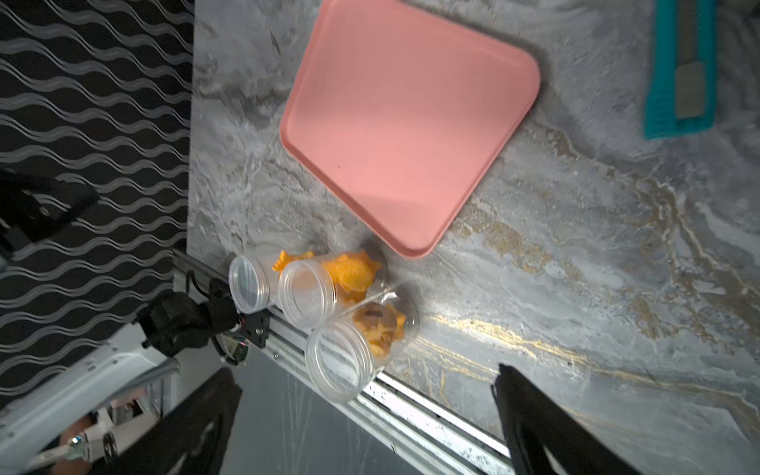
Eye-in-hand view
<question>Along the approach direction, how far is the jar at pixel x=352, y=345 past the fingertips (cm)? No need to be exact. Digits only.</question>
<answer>10</answer>
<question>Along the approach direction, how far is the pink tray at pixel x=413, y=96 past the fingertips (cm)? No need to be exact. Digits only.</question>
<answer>28</answer>
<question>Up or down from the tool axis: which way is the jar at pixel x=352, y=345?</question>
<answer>down</answer>
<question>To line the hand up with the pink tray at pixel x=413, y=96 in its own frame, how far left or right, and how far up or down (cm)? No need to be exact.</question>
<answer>right by 5; up by 8</answer>
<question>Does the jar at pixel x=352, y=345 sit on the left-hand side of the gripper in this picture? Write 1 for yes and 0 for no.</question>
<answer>1</answer>
